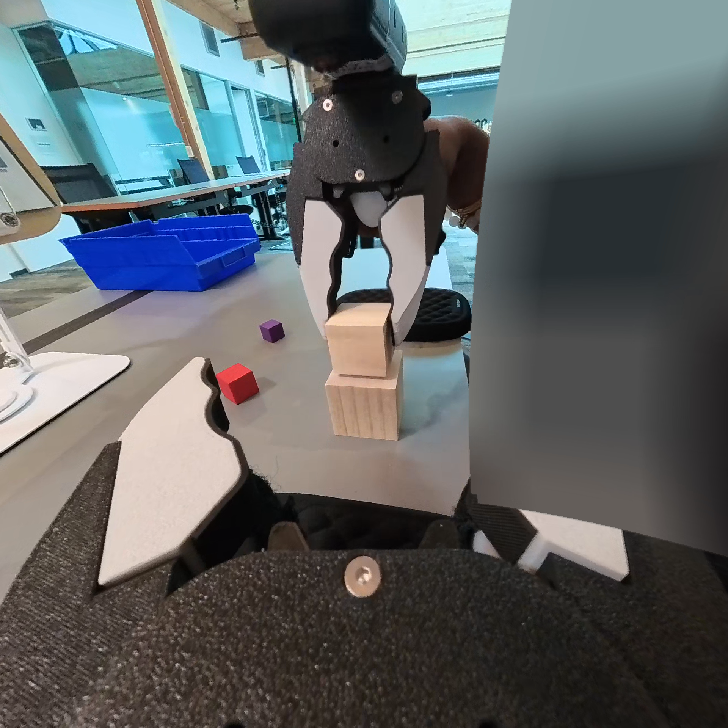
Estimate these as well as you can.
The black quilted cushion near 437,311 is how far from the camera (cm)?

37.1

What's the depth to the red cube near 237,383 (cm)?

27.8

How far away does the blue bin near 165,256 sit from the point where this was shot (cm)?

53.6

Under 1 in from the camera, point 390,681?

no

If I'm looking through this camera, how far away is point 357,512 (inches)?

6.7

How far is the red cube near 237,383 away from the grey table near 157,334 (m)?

0.239

